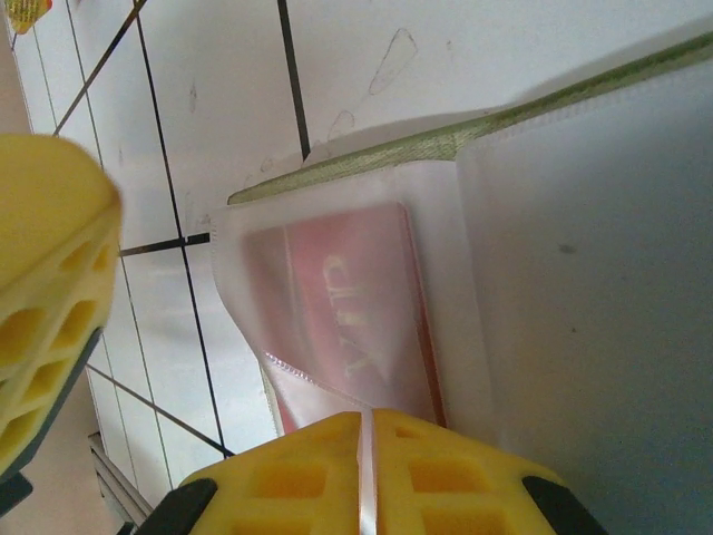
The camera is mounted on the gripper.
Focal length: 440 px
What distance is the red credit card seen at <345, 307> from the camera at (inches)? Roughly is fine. 4 in
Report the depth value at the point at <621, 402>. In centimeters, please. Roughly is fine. 7 cm
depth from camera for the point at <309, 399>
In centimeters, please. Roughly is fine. 13 cm
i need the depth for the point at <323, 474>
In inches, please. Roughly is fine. 3 in
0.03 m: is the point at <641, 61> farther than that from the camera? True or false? true
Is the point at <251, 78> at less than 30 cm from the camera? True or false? true
